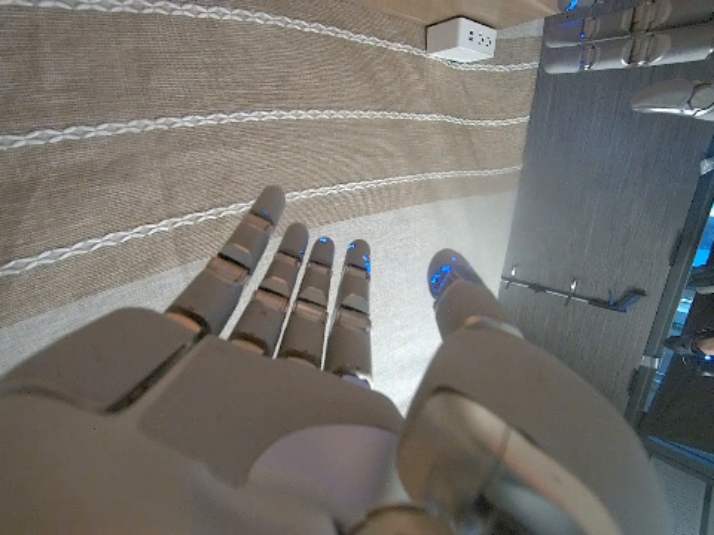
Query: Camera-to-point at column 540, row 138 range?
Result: 1.779 meters
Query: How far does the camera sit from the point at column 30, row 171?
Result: 0.298 meters
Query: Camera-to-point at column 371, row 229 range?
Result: 0.616 meters
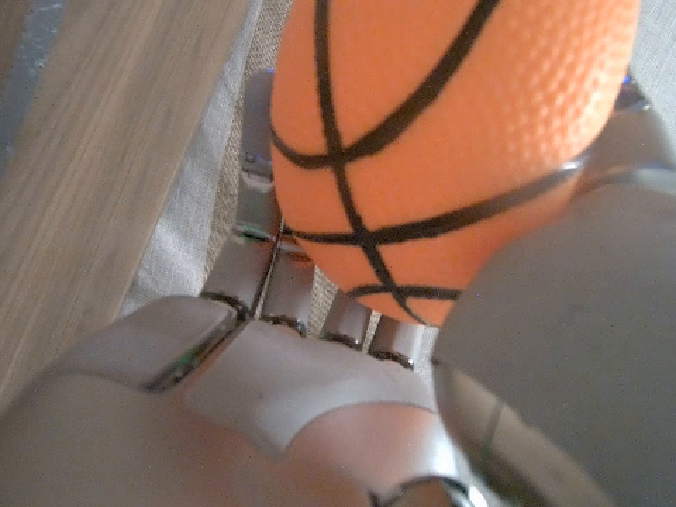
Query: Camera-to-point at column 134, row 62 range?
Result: 0.226 meters
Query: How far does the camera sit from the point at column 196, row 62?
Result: 0.296 meters
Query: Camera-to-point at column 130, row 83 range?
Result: 0.229 meters
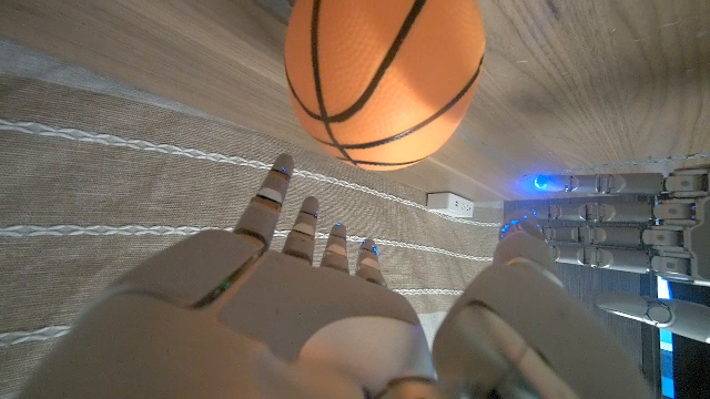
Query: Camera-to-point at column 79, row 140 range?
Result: 0.293 meters
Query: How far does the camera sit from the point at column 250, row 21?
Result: 0.202 meters
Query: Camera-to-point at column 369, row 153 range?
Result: 0.131 meters
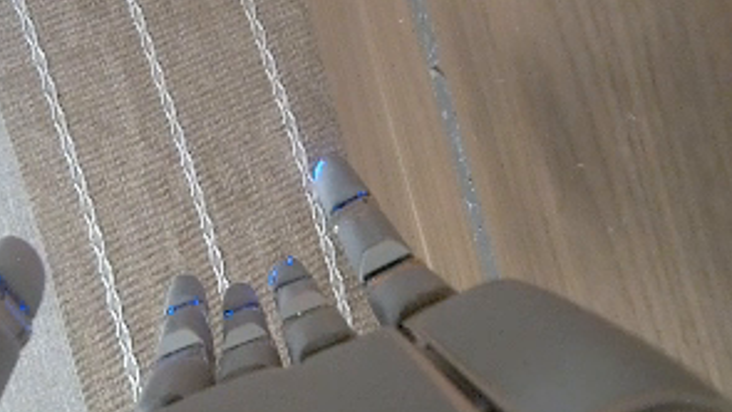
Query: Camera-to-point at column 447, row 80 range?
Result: 0.289 meters
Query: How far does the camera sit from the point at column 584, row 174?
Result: 0.208 meters
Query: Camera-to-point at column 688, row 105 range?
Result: 0.162 meters
